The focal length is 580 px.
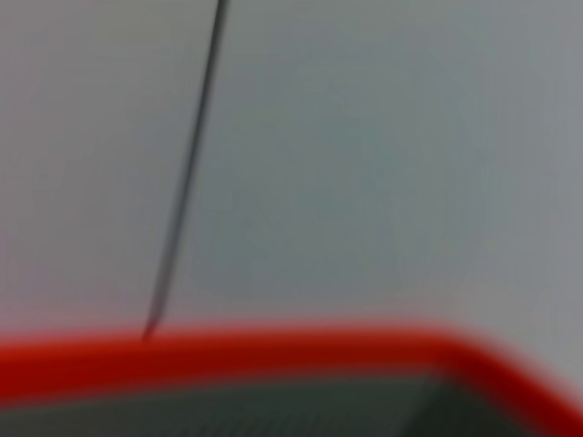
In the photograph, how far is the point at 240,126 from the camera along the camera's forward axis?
263 millimetres

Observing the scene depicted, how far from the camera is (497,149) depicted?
0.348 metres

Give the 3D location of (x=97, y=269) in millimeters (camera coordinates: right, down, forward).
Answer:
(-84, 22, 253)

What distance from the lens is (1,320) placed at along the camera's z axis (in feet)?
0.792

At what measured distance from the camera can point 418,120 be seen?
1.022 ft

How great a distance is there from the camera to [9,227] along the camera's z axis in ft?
0.755

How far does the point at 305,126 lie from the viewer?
28.0 centimetres

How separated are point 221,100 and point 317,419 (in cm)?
19.0

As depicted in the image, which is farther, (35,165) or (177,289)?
(177,289)

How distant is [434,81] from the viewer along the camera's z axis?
1.008 ft

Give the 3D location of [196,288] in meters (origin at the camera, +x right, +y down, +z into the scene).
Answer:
(-0.046, 0.034, 0.281)

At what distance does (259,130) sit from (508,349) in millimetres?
266

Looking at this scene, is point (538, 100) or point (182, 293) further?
point (538, 100)

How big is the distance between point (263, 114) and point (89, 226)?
0.090 m

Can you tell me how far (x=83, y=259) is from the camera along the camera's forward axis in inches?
9.79

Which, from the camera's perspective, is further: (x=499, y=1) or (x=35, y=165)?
(x=499, y=1)

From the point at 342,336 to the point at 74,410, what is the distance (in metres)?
0.147

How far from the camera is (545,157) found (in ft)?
1.219

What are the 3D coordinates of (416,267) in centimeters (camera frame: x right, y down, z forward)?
(7.5, 2.9, 35.2)

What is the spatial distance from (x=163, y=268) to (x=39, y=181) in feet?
0.219

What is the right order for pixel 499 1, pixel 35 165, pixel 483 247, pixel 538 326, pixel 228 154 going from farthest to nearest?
1. pixel 538 326
2. pixel 483 247
3. pixel 499 1
4. pixel 228 154
5. pixel 35 165

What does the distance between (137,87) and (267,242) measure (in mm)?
99

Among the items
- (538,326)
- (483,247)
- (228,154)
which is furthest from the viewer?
(538,326)
